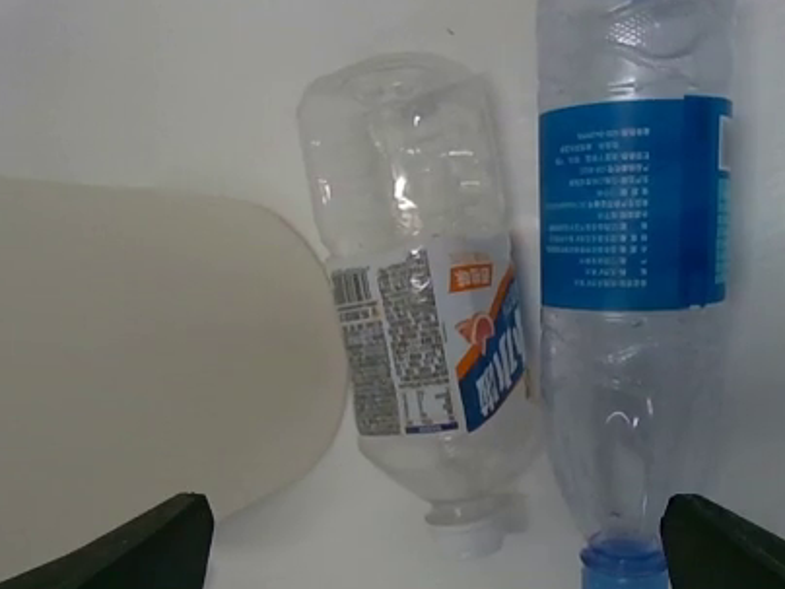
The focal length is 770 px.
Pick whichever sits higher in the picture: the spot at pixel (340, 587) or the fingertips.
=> The fingertips
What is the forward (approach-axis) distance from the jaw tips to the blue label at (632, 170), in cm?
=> 11.7 cm
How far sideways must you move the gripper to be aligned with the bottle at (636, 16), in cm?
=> Right by 6.0 cm
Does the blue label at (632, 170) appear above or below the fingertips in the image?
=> Above
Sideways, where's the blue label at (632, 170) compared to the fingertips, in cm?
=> Right by 5.8 cm
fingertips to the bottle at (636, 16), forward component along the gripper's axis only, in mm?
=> 153 mm
